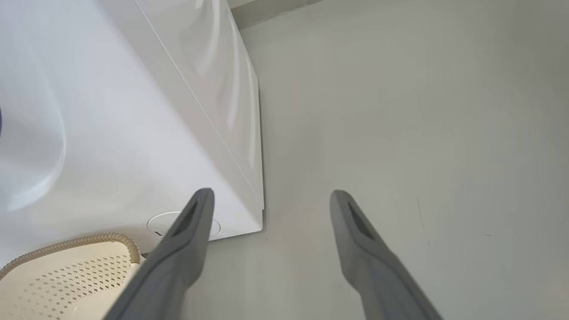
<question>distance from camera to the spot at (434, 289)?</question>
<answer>346 millimetres, roughly.</answer>
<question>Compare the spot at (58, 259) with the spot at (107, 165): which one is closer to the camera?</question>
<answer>Should be the spot at (107, 165).</answer>
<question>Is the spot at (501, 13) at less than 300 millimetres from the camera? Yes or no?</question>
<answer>No</answer>
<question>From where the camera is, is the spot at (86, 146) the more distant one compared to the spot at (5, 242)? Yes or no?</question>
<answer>No</answer>
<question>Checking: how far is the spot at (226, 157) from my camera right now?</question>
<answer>About 351 millimetres from the camera.</answer>
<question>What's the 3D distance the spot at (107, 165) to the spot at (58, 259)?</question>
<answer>225 millimetres</answer>
